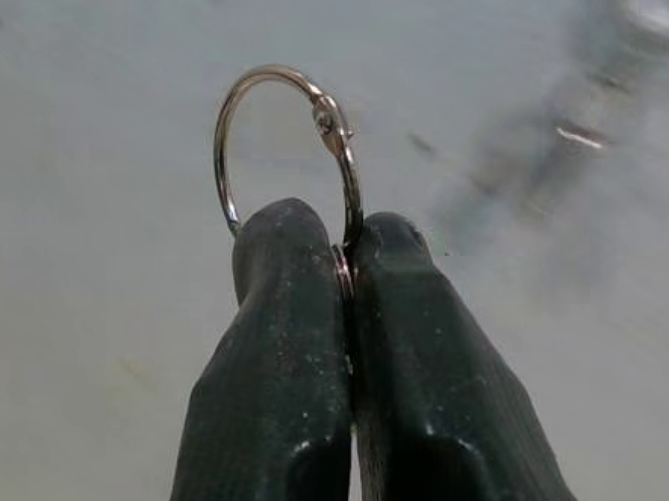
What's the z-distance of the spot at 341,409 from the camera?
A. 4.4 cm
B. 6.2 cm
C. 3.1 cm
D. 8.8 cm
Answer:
B
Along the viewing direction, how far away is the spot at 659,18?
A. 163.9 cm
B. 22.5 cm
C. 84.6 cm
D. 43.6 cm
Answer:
B
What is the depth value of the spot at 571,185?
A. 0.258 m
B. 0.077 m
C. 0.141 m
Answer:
A
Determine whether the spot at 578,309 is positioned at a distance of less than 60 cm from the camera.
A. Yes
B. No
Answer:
A
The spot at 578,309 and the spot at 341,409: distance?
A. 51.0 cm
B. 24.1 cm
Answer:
B
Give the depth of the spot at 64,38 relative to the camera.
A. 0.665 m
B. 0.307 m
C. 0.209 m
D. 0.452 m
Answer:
B
